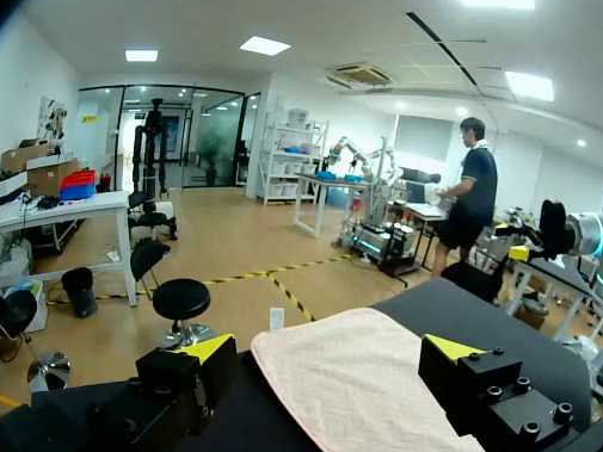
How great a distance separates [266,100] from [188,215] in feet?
6.415

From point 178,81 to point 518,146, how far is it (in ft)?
17.646

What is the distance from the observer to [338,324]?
0.486m

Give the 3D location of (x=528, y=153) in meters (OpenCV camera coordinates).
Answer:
(3.413, -1.218, 2.589)

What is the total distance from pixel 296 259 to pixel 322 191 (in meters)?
0.908

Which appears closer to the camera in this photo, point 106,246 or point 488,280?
point 488,280

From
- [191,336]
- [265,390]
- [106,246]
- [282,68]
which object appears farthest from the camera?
[282,68]

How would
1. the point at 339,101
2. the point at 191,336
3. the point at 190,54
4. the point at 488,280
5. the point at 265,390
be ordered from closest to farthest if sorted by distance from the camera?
1. the point at 265,390
2. the point at 191,336
3. the point at 488,280
4. the point at 190,54
5. the point at 339,101

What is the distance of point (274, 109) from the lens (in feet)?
11.297

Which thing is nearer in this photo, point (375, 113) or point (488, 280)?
point (488, 280)

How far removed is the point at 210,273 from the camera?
1.909 metres

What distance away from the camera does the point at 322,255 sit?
8.345ft

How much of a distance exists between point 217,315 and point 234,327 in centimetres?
15.1

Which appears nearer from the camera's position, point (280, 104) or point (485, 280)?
point (485, 280)

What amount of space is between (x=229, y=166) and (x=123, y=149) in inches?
73.64

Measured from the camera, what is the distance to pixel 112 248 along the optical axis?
1827mm

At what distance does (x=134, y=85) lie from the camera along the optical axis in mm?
2831

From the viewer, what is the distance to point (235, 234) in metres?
2.731

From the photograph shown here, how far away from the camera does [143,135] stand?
77.46 inches

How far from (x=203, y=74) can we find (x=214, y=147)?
4.157ft

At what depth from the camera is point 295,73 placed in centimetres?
325.2

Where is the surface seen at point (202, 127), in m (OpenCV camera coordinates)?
(-1.632, -1.621, 3.685)

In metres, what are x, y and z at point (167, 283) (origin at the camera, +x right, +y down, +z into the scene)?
(-0.673, 0.272, 1.116)
